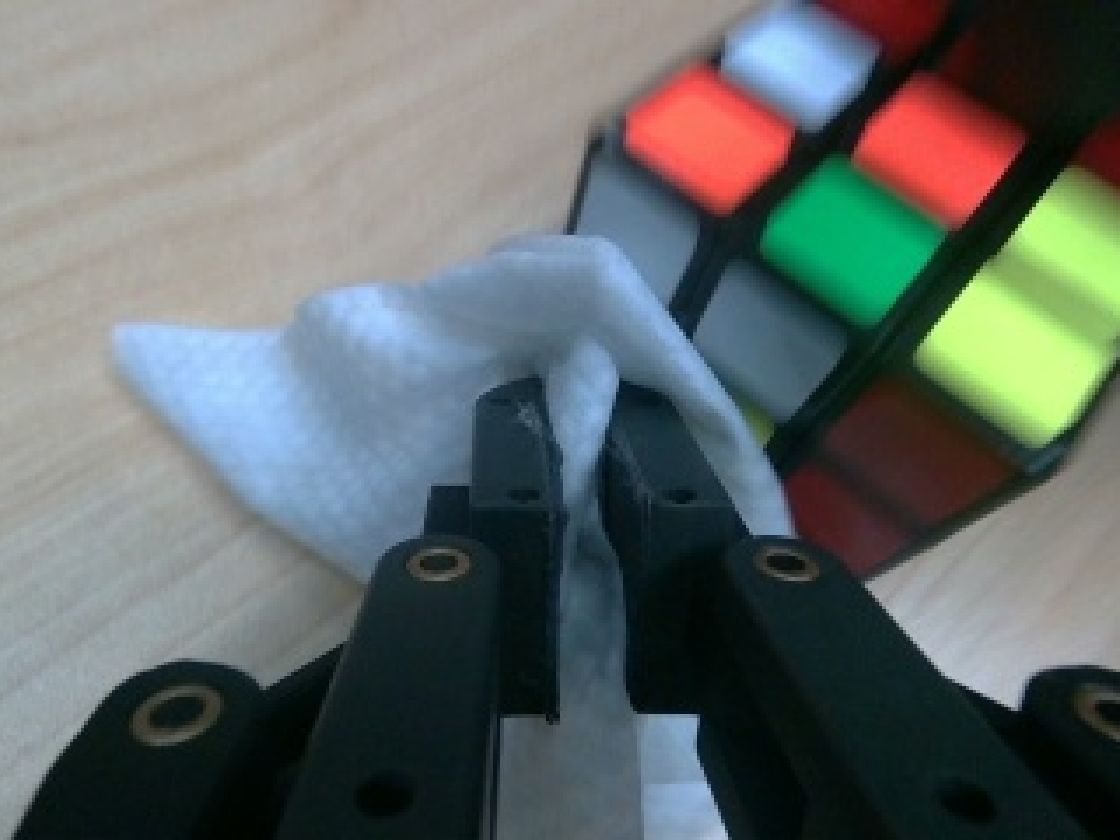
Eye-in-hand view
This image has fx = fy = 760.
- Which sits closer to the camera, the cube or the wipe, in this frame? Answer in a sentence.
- When the cube and the wipe are compared by distance to the camera, the closer is the cube.
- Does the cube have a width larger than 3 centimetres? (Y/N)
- N
